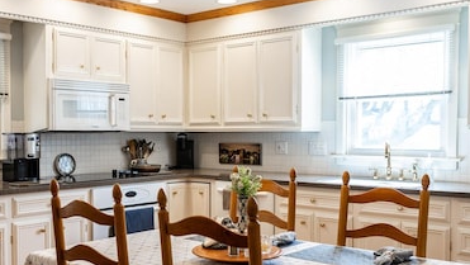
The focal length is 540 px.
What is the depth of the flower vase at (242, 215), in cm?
222.3
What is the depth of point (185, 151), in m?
5.625
